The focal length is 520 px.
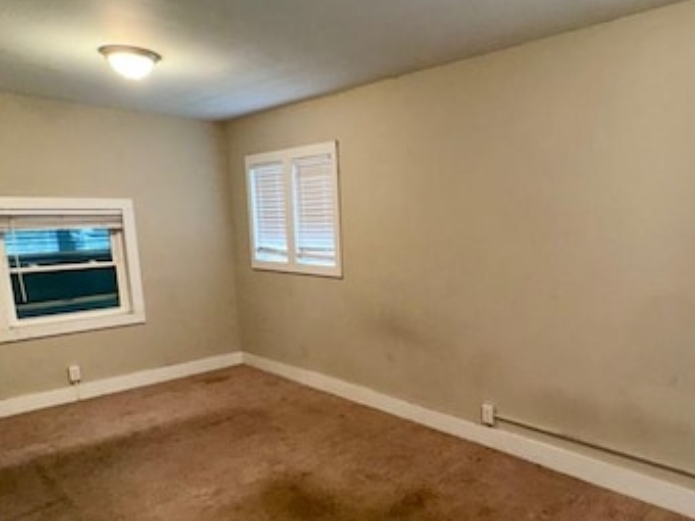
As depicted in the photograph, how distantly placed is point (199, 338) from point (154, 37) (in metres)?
3.02

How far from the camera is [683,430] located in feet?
7.38

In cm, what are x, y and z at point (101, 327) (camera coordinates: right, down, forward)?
(-201, 61, 470)

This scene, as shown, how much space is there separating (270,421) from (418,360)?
46.3 inches

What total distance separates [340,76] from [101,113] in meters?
2.19

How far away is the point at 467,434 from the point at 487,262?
115 cm

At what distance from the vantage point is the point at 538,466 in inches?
111

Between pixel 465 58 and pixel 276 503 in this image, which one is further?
pixel 465 58

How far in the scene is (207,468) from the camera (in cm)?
314

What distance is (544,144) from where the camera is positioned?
109 inches

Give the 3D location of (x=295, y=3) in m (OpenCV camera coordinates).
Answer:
(-0.19, -1.09, 2.46)

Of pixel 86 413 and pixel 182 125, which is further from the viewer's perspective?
pixel 182 125

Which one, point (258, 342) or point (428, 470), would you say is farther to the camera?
point (258, 342)

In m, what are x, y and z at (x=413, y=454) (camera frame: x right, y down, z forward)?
(0.43, 1.22, 3.12)

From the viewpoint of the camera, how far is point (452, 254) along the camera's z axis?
3323 millimetres

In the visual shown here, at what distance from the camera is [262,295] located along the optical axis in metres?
5.13

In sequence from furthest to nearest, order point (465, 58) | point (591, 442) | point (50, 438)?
point (50, 438), point (465, 58), point (591, 442)

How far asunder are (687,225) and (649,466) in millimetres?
1233

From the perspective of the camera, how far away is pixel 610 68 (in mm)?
2493

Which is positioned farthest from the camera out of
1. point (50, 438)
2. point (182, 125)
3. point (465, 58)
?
point (182, 125)

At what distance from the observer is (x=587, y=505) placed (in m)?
2.39

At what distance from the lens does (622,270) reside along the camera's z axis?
2.46 m

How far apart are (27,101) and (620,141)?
4170mm
